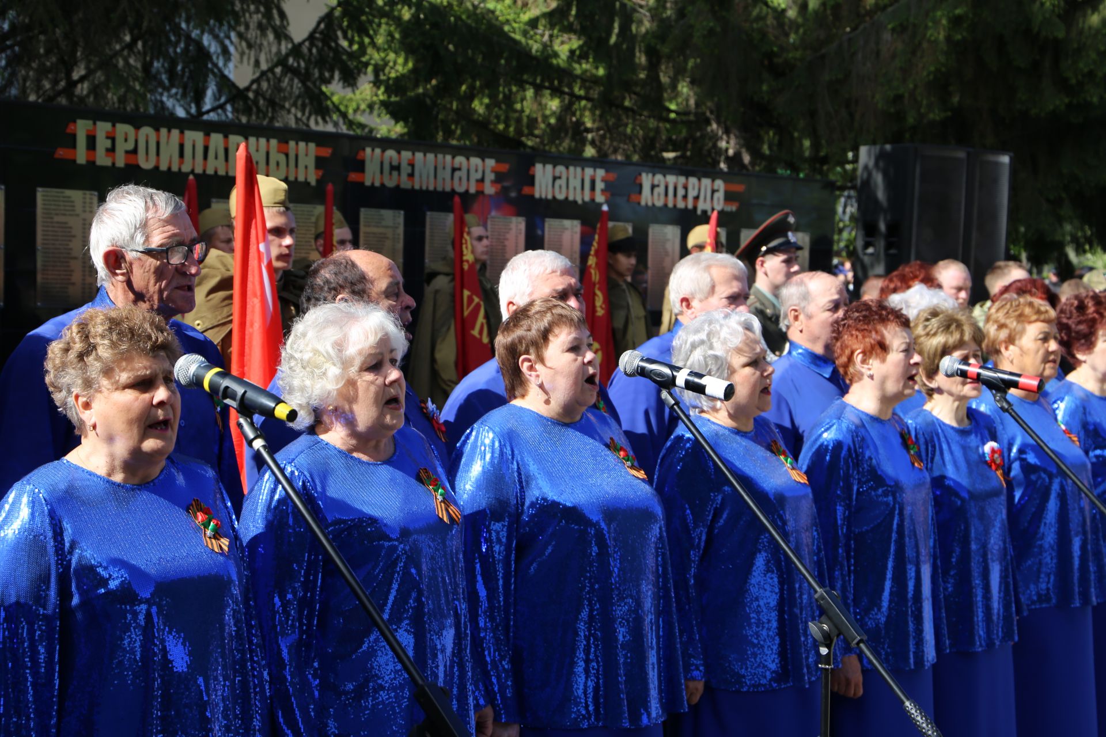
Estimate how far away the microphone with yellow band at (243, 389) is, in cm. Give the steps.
Edges: (175, 363), (297, 417)
Actual size across the line of sight ~ 27.8 cm
Size in the image = sqrt((297 - 175)**2 + (417 - 363)**2) = 133 px
Focal length ~ 1280 px
Distance from the camera = focal length * actual size / size in the image = 1280 * 27.8 / 133 = 267.5 cm
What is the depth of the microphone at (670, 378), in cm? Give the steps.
Edges: (620, 358), (732, 396)
Actual size across the line of sight ~ 33.5 cm
Size in the image = sqrt((732 - 620)**2 + (396 - 358)**2) = 118 px
Distance from the camera = focal length * actual size / size in the image = 1280 * 33.5 / 118 = 363.4 cm
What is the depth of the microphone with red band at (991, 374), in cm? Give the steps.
Edges: (939, 364), (1042, 389)
Actual size across the line of sight ~ 38.2 cm
Size in the image = sqrt((1042 - 939)**2 + (389 - 364)**2) = 106 px
Distance from the camera = focal length * actual size / size in the image = 1280 * 38.2 / 106 = 461.3 cm
